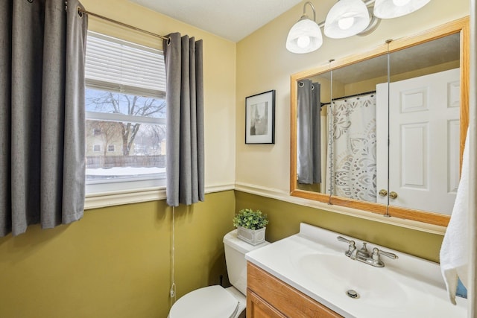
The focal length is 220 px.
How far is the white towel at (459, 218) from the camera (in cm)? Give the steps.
Edges: (468, 128), (466, 288)
Physical size ≈ 34.4 cm
Size in pixels = √((468 - 466)² + (288 - 128)²) = 160 px
Distance = focal length × physical size / size in pixels = 220 × 34.4 / 160 = 47.3 cm
